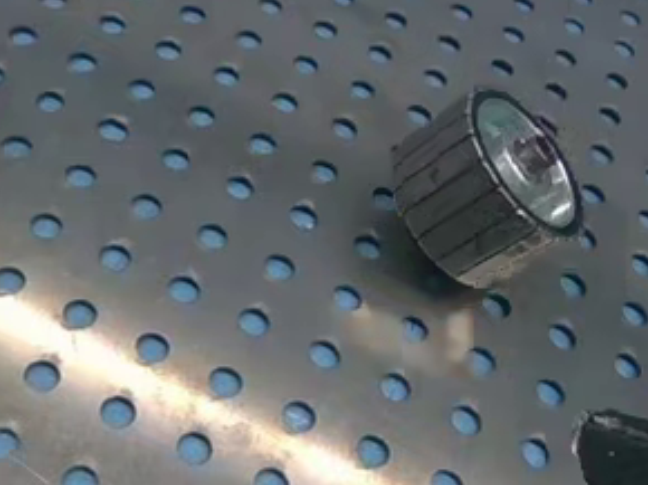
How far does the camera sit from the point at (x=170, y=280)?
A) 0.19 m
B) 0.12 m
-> A)
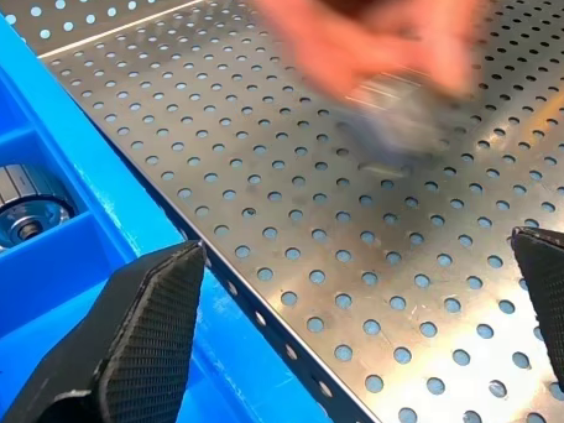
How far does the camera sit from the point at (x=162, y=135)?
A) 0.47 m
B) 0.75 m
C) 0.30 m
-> C)
